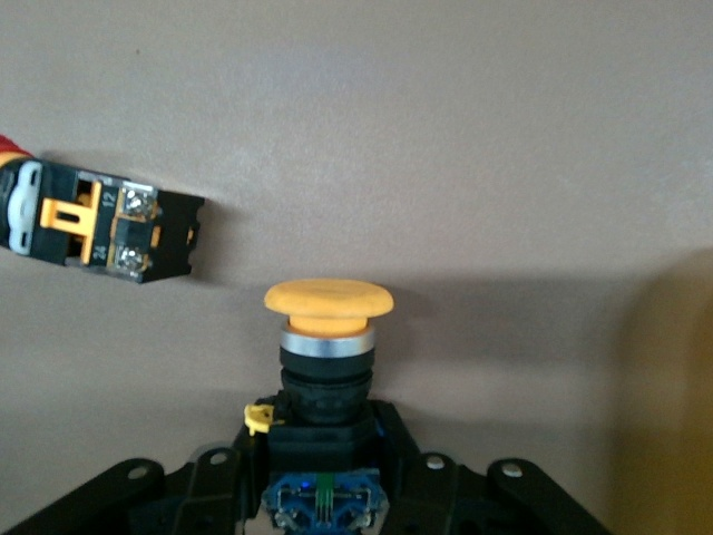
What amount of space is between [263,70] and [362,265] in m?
0.078

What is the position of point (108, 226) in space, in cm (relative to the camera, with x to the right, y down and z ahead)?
(-7.4, -1.2, 12.6)

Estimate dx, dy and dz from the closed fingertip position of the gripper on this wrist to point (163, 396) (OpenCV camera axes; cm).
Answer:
(-6.5, -1.1, 0.2)

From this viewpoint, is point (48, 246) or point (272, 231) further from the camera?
point (272, 231)

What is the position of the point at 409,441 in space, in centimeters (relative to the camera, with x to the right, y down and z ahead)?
(1.5, 5.1, 12.8)

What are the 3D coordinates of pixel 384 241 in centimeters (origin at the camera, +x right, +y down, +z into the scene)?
(0.9, -1.0, 15.3)

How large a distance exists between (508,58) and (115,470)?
0.170m

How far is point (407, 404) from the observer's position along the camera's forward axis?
0.514ft

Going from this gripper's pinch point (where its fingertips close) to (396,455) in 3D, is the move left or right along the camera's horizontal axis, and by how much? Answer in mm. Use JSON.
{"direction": "right", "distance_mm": 21}

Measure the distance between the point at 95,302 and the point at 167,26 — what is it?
0.350 feet

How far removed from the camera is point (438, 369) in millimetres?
154

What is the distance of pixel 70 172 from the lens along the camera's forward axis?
12.5 centimetres

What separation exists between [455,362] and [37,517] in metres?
0.123

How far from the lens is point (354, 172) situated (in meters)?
0.152

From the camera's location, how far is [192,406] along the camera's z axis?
0.541 ft

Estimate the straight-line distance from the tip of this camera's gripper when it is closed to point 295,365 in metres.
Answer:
0.049

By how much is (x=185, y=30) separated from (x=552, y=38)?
0.419 ft

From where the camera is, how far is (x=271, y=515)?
0.432 feet

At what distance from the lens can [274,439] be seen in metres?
0.126

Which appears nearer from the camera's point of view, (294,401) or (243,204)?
(294,401)

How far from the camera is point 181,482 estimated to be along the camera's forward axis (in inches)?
4.50

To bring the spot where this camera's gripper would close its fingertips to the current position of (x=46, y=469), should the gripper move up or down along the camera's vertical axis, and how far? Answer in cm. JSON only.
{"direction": "down", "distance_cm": 2.2}

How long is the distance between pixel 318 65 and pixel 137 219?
80 mm

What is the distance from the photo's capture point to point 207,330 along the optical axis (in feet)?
0.531

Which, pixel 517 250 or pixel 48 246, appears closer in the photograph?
pixel 48 246
